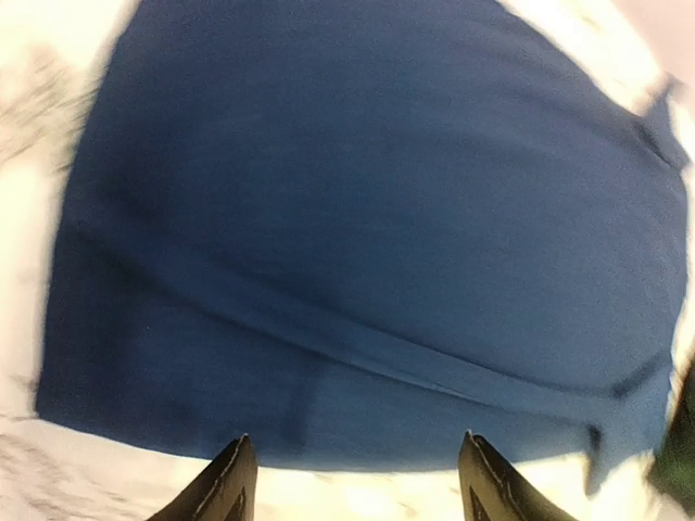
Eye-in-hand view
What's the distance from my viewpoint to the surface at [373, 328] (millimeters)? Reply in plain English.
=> Relative to the camera, the surface at [373, 328] sits at a depth of 181 millimeters.
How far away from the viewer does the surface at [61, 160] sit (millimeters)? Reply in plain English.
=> Measured from the camera, the surface at [61, 160] is 121 millimeters away.
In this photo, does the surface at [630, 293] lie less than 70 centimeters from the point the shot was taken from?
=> yes
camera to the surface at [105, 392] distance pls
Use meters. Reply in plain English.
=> From where the picture was taken, the surface at [105, 392] is about 0.134 meters away.
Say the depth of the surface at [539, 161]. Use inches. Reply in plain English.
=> The surface at [539, 161] lies at roughly 8.7 inches from the camera.
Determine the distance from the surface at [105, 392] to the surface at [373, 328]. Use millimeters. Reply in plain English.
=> Taking depth into account, the surface at [105, 392] and the surface at [373, 328] are 134 millimeters apart.
